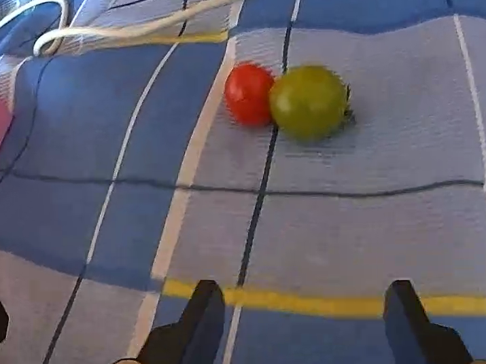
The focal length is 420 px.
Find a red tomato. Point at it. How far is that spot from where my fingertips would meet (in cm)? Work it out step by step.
Where the fingertips would meet: pixel (305, 292), depth ≈ 12.9 cm
Red tomato: pixel (249, 82), depth ≈ 18.6 cm
Forward = object depth − fingertip depth = 18.6 − 12.9 = 5.7 cm
Right of the fingertips ≈ -2.5 cm
Down from the fingertips ≈ -8.0 cm
Total distance = √(forward² + right² + down²) = √(5.7² + (-2.5)² + (-8.0)²) = 10.1 cm
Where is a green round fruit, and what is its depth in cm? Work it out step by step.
Position in the image: (310, 98)
Opposite edges: (269, 103), (347, 103)
Size in pixels = 347 − 269 = 78 px
Physical size ≈ 3.4 cm
Depth = focal length × physical size ÷ size in pixels = 420 × 3.4 ÷ 78 = 18.3 cm
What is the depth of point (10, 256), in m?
0.180
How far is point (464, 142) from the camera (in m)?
0.171
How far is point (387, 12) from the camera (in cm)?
22.9
